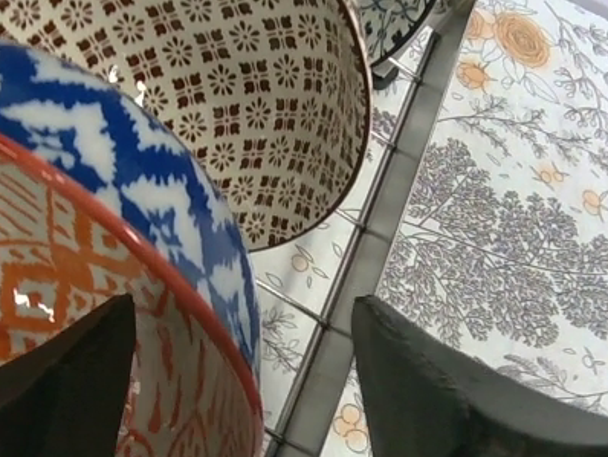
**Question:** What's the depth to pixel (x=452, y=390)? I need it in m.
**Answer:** 0.094 m.

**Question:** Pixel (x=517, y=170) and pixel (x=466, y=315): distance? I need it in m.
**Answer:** 0.094 m.

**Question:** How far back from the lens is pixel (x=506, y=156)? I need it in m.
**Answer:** 0.322 m.

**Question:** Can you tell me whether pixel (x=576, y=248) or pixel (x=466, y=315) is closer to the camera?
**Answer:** Pixel (x=466, y=315).

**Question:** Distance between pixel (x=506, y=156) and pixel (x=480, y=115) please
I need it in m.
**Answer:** 0.026 m.

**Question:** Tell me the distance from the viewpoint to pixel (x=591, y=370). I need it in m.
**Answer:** 0.289 m.

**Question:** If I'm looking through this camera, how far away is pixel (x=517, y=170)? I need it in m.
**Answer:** 0.322 m.

